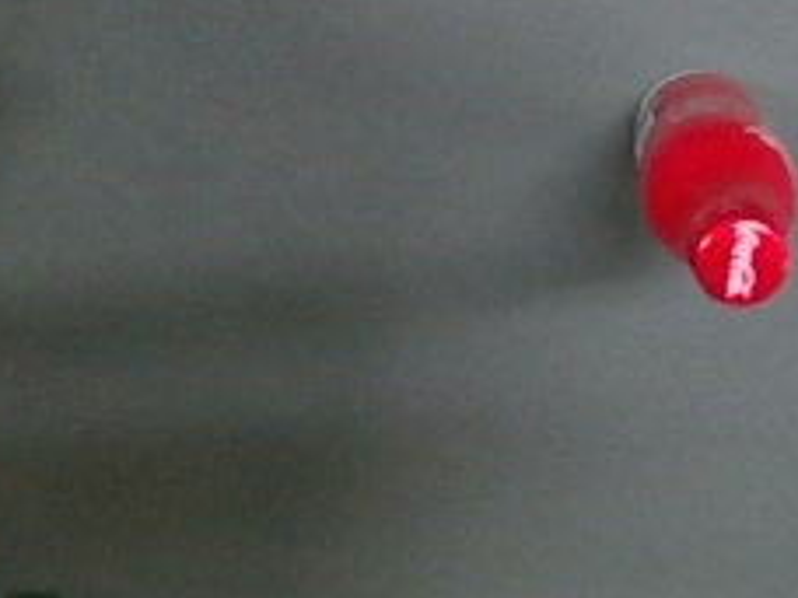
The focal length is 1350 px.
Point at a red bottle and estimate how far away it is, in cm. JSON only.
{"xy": [719, 190], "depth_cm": 40.9}
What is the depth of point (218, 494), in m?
0.611
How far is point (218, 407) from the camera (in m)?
0.602
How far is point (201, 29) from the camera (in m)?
0.566
